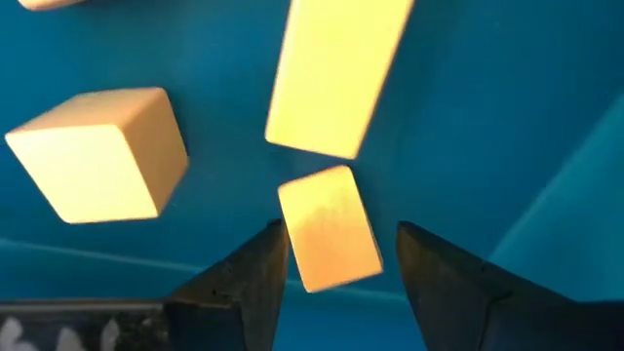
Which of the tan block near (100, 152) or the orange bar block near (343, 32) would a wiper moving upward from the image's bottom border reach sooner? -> the tan block
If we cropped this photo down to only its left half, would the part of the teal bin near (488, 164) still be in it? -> no
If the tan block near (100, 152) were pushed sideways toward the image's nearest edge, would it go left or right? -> left
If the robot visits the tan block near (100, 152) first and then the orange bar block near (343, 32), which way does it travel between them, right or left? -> right
